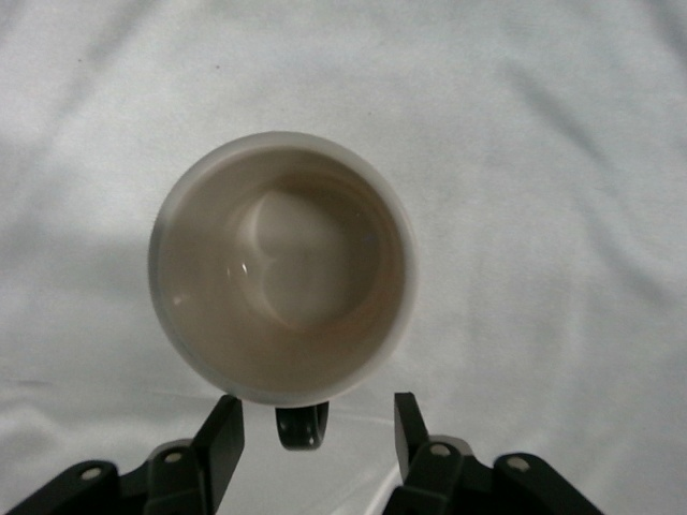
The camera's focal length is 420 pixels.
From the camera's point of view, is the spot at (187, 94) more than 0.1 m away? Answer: yes
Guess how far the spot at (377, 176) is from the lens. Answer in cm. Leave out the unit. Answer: 20.1
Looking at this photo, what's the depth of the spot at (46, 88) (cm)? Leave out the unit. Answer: 22.2
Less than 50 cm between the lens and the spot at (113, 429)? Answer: yes
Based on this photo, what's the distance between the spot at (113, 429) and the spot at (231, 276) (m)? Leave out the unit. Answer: 0.128
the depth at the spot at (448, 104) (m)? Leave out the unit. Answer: 0.215
